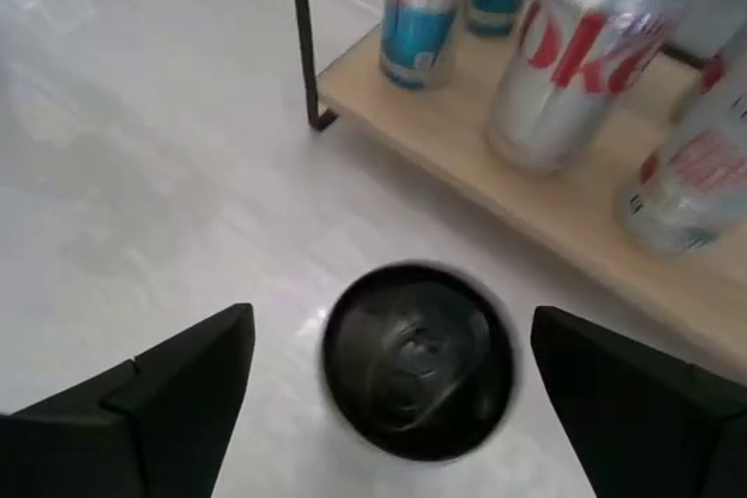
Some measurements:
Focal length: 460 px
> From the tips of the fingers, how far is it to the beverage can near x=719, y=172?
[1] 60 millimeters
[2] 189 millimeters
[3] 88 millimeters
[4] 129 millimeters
2
